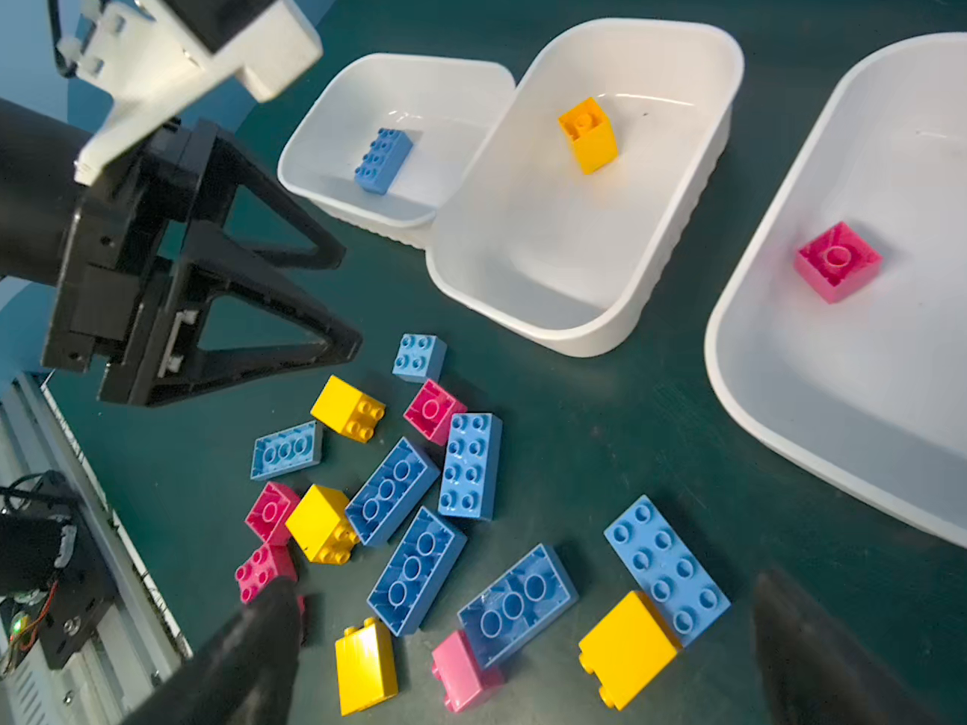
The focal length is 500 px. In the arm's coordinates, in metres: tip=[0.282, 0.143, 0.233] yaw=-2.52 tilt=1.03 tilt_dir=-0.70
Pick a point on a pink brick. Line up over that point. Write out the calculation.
Pink brick: pixel (278, 499)
Going straight down, the gripper lands at: (653, 608)
Offset right in the image ≈ -0.282 m
Offset up in the image ≈ 0.073 m
Image right, in the arm's axes = (cos(yaw), sin(yaw)) = (cos(-2.52), sin(-2.52)) = (-0.813, -0.582)
Image up, in the arm's axes = (-sin(yaw), cos(yaw)) = (0.582, -0.813)
Move = offset right · image right + offset up · image up = -0.282 · (-0.813, -0.582) + 0.073 · (0.582, -0.813) = (0.272, 0.105) m
Target = tip + move = (0.282, 0.143) + (0.272, 0.105) = (0.554, 0.248) m
Distance to move = √(0.272² + 0.105²) = 0.292 m
Already lined up (within 0.02 m)? 0.292 ≥ 0.02, so no
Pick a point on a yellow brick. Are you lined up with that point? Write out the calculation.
Yellow brick: pixel (631, 644)
Going straight down, the gripper lands at: (653, 608)
Offset right in the image ≈ -0.013 m
Offset up in the image ≈ -0.014 m
Image right, in the arm's axes = (cos(yaw), sin(yaw)) = (cos(-2.52), sin(-2.52)) = (-0.813, -0.582)
Image up, in the arm's axes = (-sin(yaw), cos(yaw)) = (0.582, -0.813)
Move = offset right · image right + offset up · image up = -0.013 · (-0.813, -0.582) + (-0.014) · (0.582, -0.813) = (0.002, 0.019) m
Target = tip + move = (0.282, 0.143) + (0.002, 0.019) = (0.284, 0.162) m
Distance to move = √(0.002² + 0.019²) = 0.019 m
Lined up (within 0.02 m)? 0.019 < 0.02, so yes
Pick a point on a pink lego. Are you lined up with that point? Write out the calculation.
Pink lego: pixel (835, 262)
Going straight down, the gripper lands at: (653, 608)
Offset right in the image ≈ 0.131 m
Offset up in the image ≈ 0.172 m
Image right, in the arm's axes = (cos(yaw), sin(yaw)) = (cos(-2.52), sin(-2.52)) = (-0.813, -0.582)
Image up, in the arm's axes = (-sin(yaw), cos(yaw)) = (0.582, -0.813)
Move = offset right · image right + offset up · image up = 0.131 · (-0.813, -0.582) + 0.172 · (0.582, -0.813) = (-0.006, -0.216) m
Target = tip + move = (0.282, 0.143) + (-0.006, -0.216) = (0.276, -0.073) m
Distance to move = √((-0.006)² + (-0.216)²) = 0.216 m
Lined up (within 0.02 m)? 0.216 ≥ 0.02, so no
